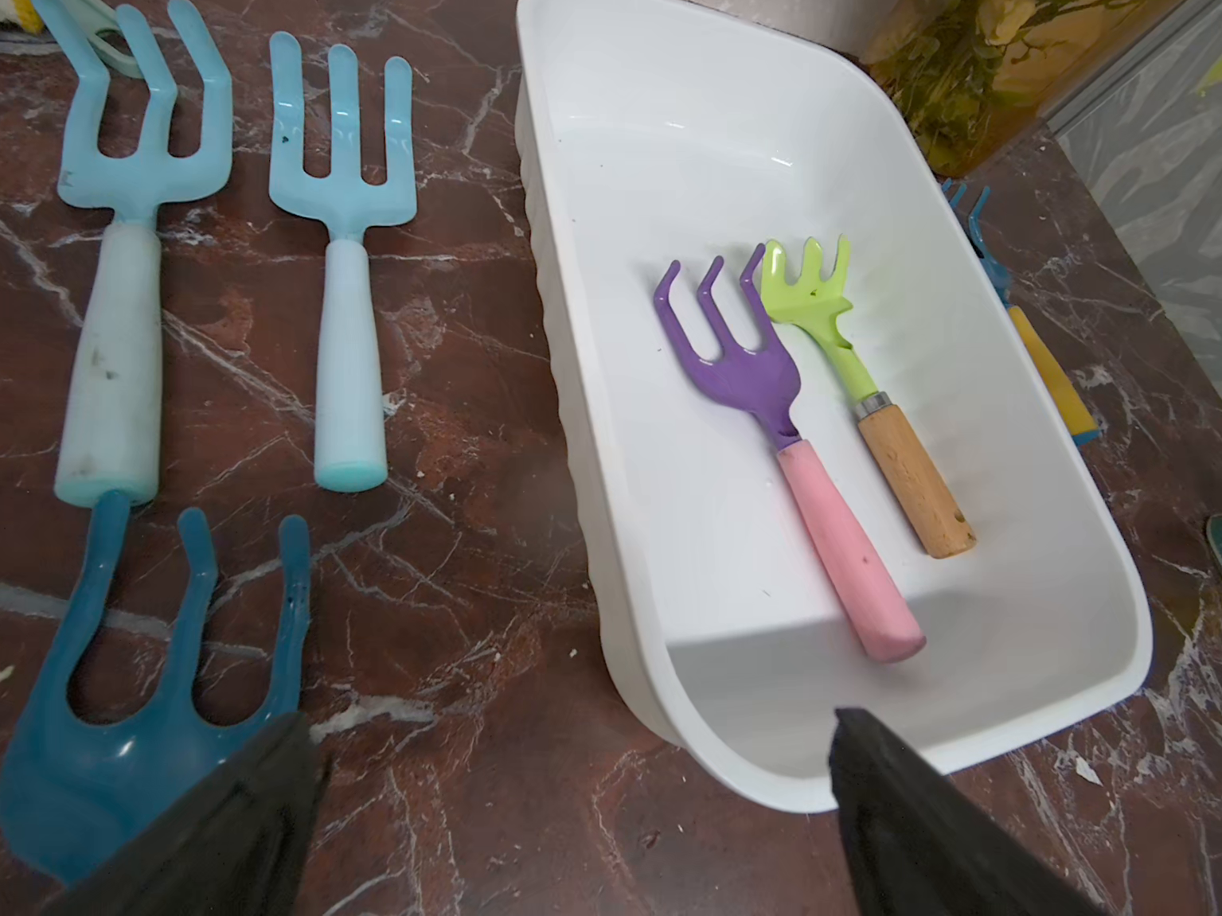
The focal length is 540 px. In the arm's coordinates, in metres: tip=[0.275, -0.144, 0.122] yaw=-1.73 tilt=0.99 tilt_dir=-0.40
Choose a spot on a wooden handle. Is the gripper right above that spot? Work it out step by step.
Wooden handle: pixel (942, 529)
Spot straight below the gripper: (465, 734)
Gap right in the picture ≈ 0.235 m
Gap up in the picture ≈ 0.087 m
Picture right, in the arm's axes = (cos(yaw), sin(yaw)) = (cos(-1.73), sin(-1.73)) = (-0.159, -0.987)
Picture up, in the arm's axes = (-sin(yaw), cos(yaw)) = (0.987, -0.159)
Move = gap right × picture right + gap up × picture up = 0.235 × (-0.159, -0.987) + 0.087 × (0.987, -0.159) = (0.049, -0.246) m
New position = tip + move = (0.275, -0.144) + (0.049, -0.246) = (0.324, -0.390) m
Distance to move = √(0.049² + (-0.246)²) = 0.251 m
Lined up (within 0.02 m)? 0.251 ≥ 0.02, so no
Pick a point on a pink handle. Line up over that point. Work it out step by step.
Pink handle: pixel (879, 612)
Spot straight below the gripper: (465, 734)
Gap right in the picture ≈ 0.177 m
Gap up in the picture ≈ 0.045 m
Picture right, in the arm's axes = (cos(yaw), sin(yaw)) = (cos(-1.73), sin(-1.73)) = (-0.159, -0.987)
Picture up, in the arm's axes = (-sin(yaw), cos(yaw)) = (0.987, -0.159)
Move = gap right × picture right + gap up × picture up = 0.177 × (-0.159, -0.987) + 0.045 × (0.987, -0.159) = (0.016, -0.182) m
New position = tip + move = (0.275, -0.144) + (0.016, -0.182) = (0.291, -0.326) m
Distance to move = √(0.016² + (-0.182)²) = 0.183 m
Already lined up (within 0.02 m)? 0.183 ≥ 0.02, so no
